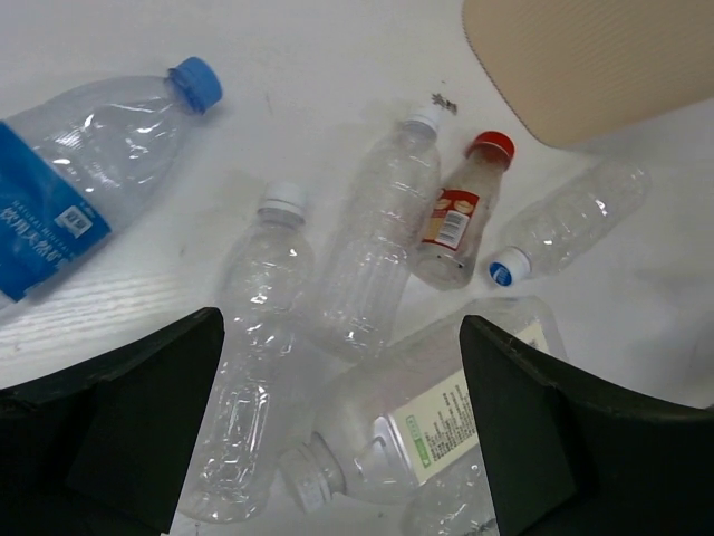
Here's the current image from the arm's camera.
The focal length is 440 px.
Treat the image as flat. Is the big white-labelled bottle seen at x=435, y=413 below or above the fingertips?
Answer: Below
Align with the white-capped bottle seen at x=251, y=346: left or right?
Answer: Left
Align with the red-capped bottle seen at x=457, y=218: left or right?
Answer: Right
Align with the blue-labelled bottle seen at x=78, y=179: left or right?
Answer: Left
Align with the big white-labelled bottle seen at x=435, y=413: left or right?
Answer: Right
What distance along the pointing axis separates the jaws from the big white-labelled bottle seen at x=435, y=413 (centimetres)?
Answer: Approx. 2.7 cm
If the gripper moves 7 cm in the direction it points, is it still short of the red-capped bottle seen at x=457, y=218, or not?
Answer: Yes
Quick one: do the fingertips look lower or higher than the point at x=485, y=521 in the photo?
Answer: Higher
